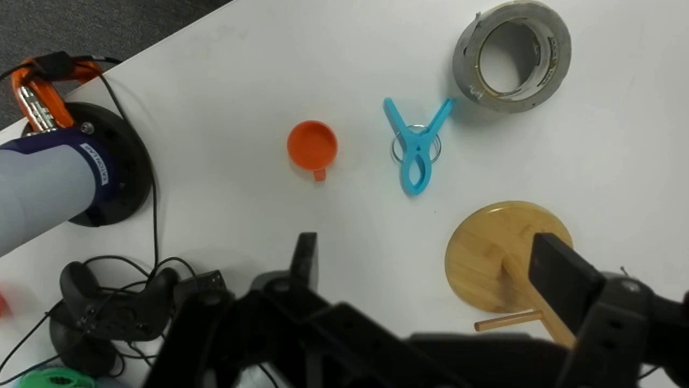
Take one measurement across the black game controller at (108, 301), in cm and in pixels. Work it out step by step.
Real span ≈ 14.6 cm
Opposite edges: (64, 299), (171, 306)
Span in pixels = √((171 − 64)² + (306 − 299)²) = 107 px
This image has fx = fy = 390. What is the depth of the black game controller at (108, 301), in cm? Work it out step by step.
Depth = focal length × real span / span in pixels = 390 × 14.6 / 107 = 53.2 cm
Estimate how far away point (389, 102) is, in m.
0.455
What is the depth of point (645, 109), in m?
0.463
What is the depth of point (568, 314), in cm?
13.2
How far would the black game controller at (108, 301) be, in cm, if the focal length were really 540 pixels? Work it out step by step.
Depth = focal length × real span / span in pixels = 540 × 14.6 / 107 = 73.7 cm
